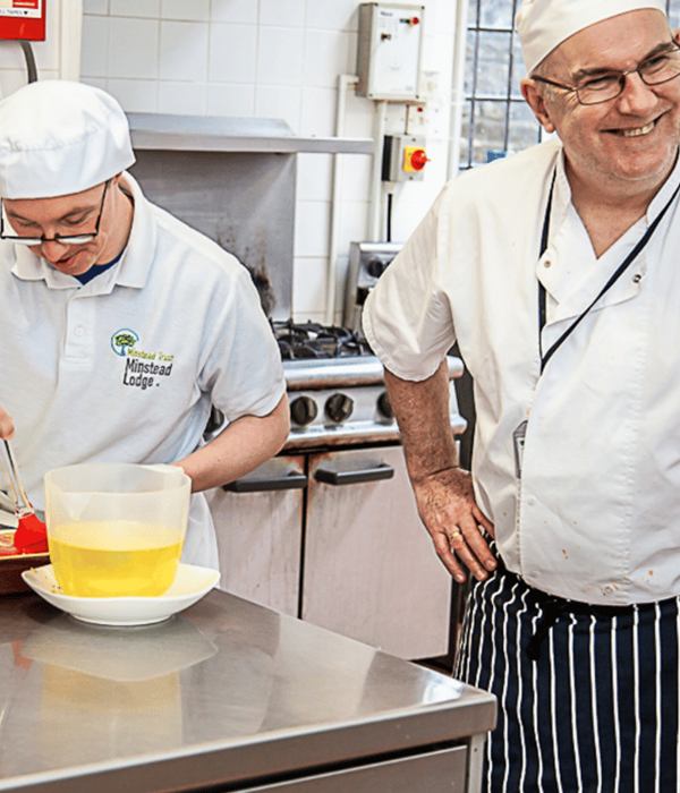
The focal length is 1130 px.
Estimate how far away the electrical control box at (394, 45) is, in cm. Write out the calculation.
Opposite edges: (390, 3), (390, 101)
True size ≈ 29.5 cm
Size in the image = 101 − 3 = 98 px
Distance = focal length × true size ÷ size in the image = 1130 × 29.5 ÷ 98 = 340.2 cm
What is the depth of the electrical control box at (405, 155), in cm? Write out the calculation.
Opposite edges: (382, 159), (429, 159)
True size ≈ 14.6 cm
Size in the image = 429 − 382 = 47 px
Distance = focal length × true size ÷ size in the image = 1130 × 14.6 ÷ 47 = 351.0 cm
